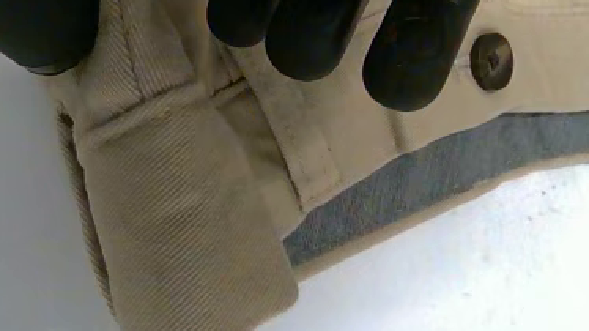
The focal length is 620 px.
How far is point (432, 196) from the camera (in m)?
0.190
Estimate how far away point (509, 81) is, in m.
0.220
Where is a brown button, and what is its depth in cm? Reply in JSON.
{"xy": [488, 57], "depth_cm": 21.9}
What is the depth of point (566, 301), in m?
0.204
